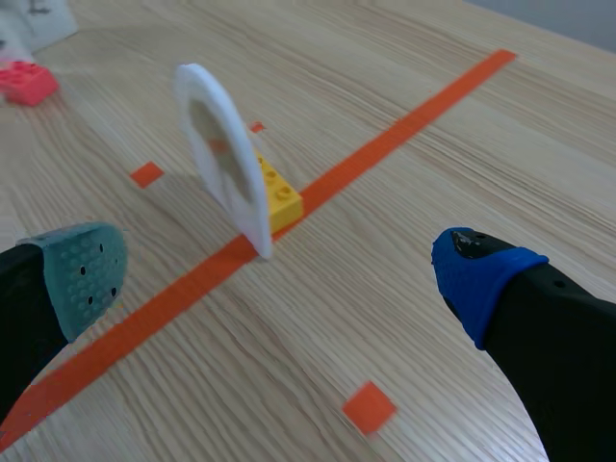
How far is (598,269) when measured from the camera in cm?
21.4

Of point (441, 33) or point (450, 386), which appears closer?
point (450, 386)

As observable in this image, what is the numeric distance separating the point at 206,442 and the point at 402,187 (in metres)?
0.188

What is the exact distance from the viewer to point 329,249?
0.230 metres

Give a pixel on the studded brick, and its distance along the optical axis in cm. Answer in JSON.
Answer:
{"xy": [277, 198], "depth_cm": 23.5}

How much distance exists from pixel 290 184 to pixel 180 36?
24.4 cm

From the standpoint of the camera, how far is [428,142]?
0.921 ft

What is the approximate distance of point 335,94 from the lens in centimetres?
32.0

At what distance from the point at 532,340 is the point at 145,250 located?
21.9 centimetres

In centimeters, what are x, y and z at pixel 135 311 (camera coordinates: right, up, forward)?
(-10.1, -4.7, 21.1)

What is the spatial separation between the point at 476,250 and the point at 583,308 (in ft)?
0.092

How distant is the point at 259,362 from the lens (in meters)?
0.193

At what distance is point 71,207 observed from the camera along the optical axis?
258 mm

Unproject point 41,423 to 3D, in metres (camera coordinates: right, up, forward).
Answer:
(-0.132, -0.094, 0.180)

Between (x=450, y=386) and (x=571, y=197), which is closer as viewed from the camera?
(x=450, y=386)

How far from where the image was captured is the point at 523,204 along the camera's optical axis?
24.4 cm

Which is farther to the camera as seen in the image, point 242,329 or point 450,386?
point 242,329

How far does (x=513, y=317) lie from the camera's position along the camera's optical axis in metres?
0.082
